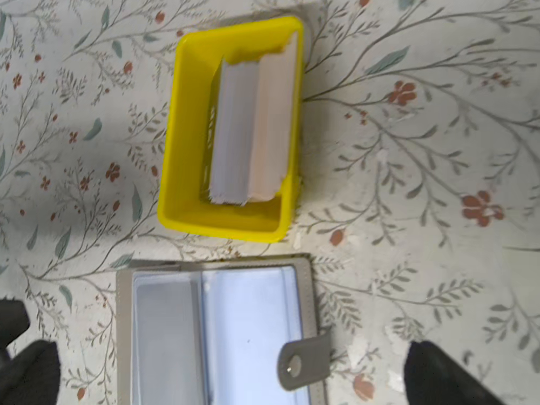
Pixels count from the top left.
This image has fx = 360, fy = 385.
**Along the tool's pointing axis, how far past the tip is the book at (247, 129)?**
Roughly 14.5 centimetres.

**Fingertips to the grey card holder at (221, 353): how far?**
16.9 centimetres from the fingertips.

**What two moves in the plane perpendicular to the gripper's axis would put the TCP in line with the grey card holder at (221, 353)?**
Go 0.7 centimetres left and 13.6 centimetres down.

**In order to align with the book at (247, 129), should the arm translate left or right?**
For the book at (247, 129), it's right.

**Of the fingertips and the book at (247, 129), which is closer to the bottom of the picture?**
The fingertips are closer to the bottom edge than the book at (247, 129).

